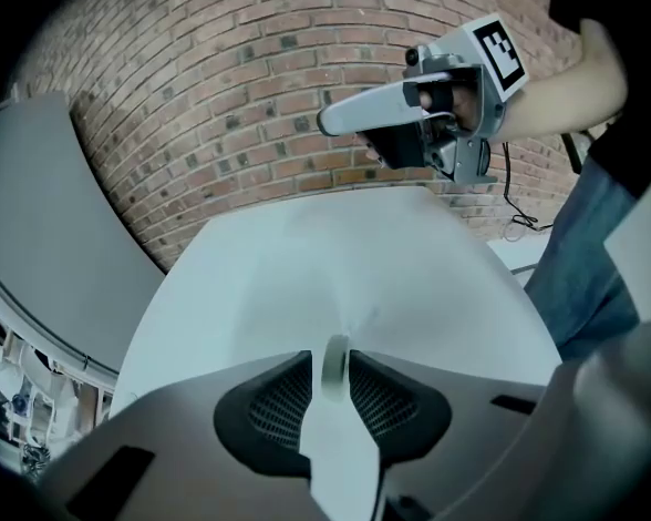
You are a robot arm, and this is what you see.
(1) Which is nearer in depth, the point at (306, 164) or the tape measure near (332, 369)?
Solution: the tape measure near (332, 369)
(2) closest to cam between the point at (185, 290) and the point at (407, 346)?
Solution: the point at (407, 346)
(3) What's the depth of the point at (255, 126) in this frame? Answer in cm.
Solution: roughly 37.9 cm
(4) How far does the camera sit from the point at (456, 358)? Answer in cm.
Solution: roughly 11.7 cm
